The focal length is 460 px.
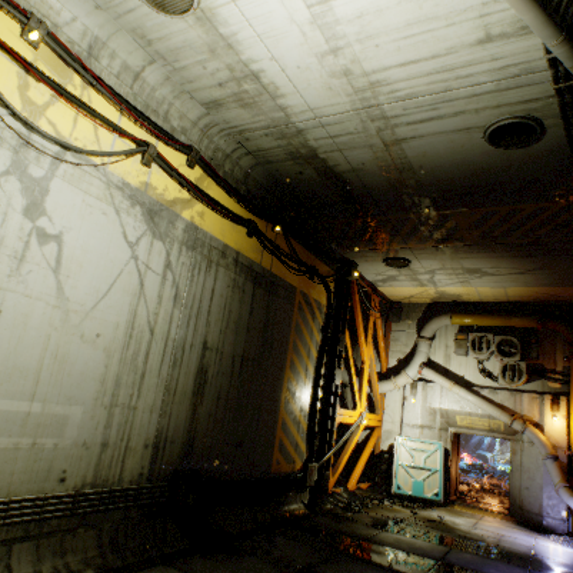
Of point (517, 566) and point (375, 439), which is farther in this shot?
point (375, 439)

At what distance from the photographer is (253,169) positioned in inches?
375

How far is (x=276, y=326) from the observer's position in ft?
35.0

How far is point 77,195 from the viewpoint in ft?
20.3

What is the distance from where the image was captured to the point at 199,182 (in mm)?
8344

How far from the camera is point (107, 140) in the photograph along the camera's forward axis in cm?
662

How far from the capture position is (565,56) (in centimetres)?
543

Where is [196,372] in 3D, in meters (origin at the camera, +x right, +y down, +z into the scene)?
(-1.63, 1.56, 8.26)

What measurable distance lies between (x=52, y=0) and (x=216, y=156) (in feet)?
11.7

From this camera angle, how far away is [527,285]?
14285 millimetres

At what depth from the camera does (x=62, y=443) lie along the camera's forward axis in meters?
5.97

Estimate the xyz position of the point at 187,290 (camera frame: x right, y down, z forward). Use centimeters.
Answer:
(-174, 8, 807)

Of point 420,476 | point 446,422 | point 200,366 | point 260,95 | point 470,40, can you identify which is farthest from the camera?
point 446,422

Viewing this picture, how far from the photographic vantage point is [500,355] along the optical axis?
15685 millimetres

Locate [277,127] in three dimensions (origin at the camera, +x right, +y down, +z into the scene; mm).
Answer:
(-150, -2796, 8101)

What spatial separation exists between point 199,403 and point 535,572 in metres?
7.51

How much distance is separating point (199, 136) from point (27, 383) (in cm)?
501

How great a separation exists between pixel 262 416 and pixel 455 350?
368 inches

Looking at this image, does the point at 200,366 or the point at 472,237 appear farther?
the point at 472,237

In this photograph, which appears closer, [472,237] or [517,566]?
[517,566]

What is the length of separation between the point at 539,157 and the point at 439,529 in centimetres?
927

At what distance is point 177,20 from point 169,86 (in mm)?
1380

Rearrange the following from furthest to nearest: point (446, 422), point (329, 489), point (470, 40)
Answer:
point (446, 422) > point (329, 489) > point (470, 40)
